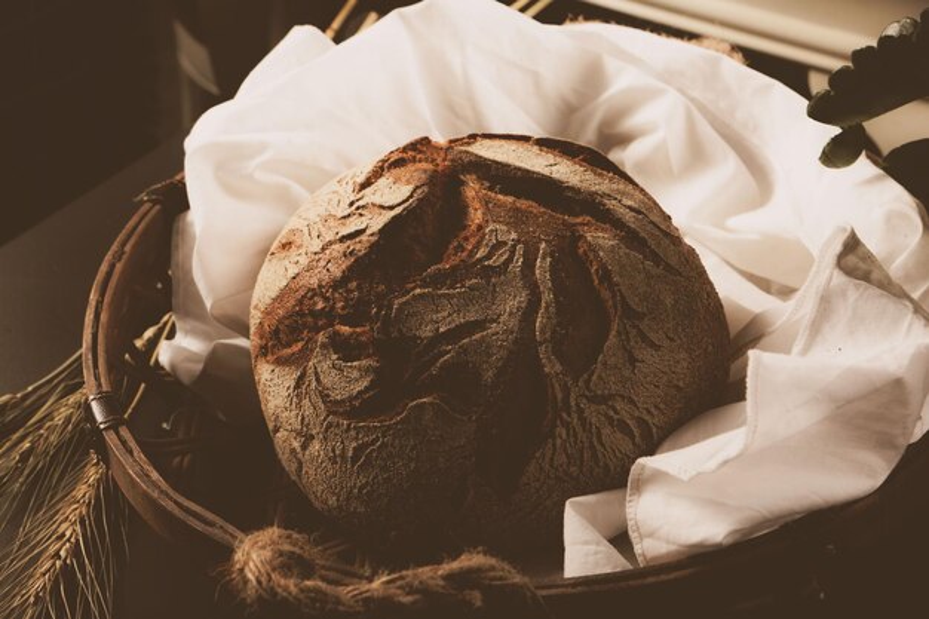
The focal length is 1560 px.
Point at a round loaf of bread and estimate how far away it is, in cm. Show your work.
Pixel: (478, 340)
Edges: (260, 394), (710, 282)
Apparent span = √((710 − 260)² + (394 − 282)²) = 464 px
Actual span ≈ 23.5 cm
Depth = focal length × actual span ÷ apparent span = 1560 × 23.5 ÷ 464 = 79.0 cm
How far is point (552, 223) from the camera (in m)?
0.805
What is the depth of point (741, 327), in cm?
89.0
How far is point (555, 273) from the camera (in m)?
0.790
